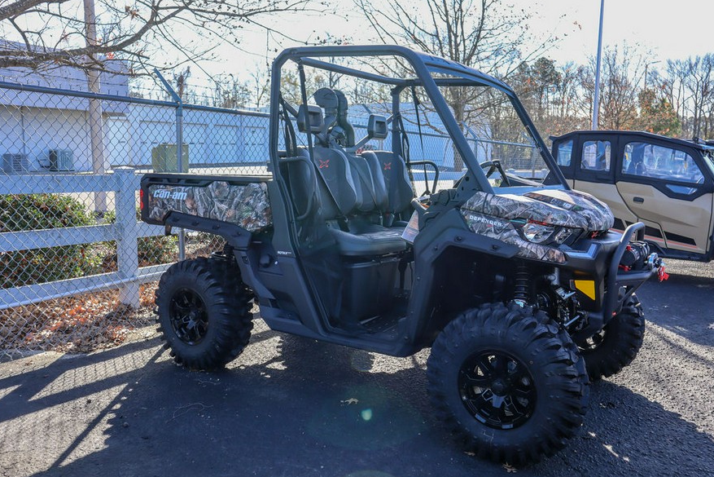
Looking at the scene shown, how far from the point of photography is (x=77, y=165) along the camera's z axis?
14.4m

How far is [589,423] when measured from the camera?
3682 millimetres

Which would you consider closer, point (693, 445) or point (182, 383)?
point (693, 445)

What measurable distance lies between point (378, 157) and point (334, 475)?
265cm

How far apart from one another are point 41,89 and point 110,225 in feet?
4.68

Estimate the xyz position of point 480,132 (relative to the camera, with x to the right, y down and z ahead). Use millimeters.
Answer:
(1585, -1355, 7677)

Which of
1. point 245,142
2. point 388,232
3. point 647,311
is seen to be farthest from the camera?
point 245,142

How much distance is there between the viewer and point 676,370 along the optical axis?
467 cm

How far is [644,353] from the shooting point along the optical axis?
5.07 metres

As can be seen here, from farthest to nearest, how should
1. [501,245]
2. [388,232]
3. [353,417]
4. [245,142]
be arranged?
[245,142]
[388,232]
[353,417]
[501,245]

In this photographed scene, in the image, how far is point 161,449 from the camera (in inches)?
129

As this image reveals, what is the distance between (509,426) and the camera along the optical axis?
10.2 ft

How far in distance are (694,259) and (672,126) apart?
2673 cm

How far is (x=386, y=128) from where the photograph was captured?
15.6ft

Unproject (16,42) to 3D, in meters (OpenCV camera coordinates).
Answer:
(-3.41, -1.96, 6.01)

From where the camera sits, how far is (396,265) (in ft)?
14.0

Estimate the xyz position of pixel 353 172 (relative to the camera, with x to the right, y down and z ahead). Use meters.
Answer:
(-0.02, -0.50, 4.55)

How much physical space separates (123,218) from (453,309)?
336cm

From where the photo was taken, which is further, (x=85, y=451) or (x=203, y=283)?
(x=203, y=283)

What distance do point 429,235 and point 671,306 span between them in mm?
4672

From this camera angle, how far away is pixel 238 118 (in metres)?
8.19

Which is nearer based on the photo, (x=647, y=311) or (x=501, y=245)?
(x=501, y=245)

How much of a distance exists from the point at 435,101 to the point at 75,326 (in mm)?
3790
